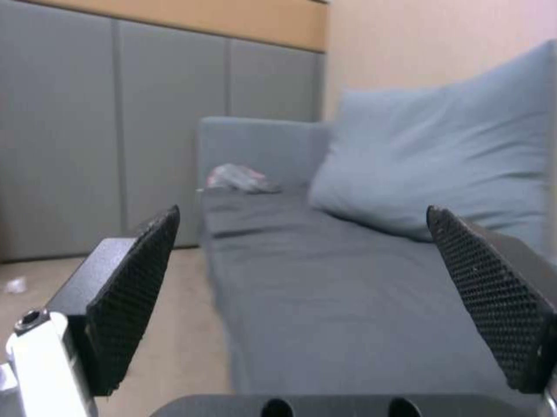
Prompt: What's the spatial distance between the surface at 80,162 and the surface at 473,103?
Response: Around 5.3 feet.

Prompt: Estimate the distance between the camera and the surface at 80,76.
Response: Around 4.3 feet.

Prompt: Is the separation between the surface at 386,80 and the camera under 3 feet? Reply YES or NO.
Response: NO.

Prompt: The surface at 473,103 or the surface at 245,23: which one is farther away from the camera?
Response: The surface at 245,23.

Prompt: How far is the surface at 386,80 located from the surface at 245,23?
Response: Around 2.6 feet.

Prompt: Depth of the surface at 524,51 from the viewer?
Response: Around 2.4 feet.

Prompt: Estimate the distance between the camera and the surface at 95,113.
Response: Around 4.5 feet.

Prompt: I want to know how far the surface at 80,162 is from the camera.
Response: Around 4.5 feet.

